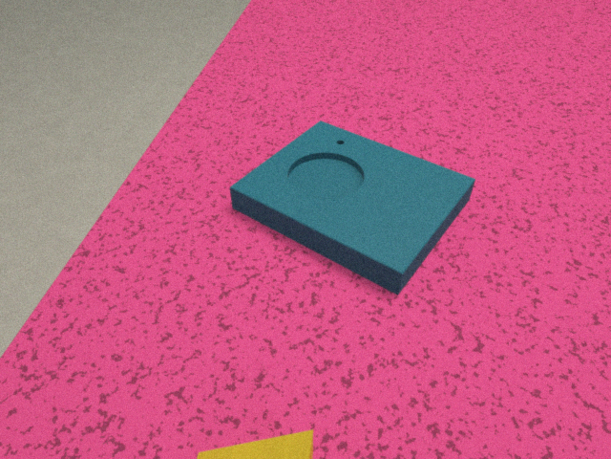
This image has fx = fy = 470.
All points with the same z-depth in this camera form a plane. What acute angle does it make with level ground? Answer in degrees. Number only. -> 46
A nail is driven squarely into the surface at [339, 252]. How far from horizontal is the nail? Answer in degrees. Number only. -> 0
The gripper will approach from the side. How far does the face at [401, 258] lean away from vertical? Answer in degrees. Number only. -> 90
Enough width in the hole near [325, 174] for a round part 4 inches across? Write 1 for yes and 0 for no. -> 0
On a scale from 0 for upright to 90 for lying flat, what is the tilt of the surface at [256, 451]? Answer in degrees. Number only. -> 51
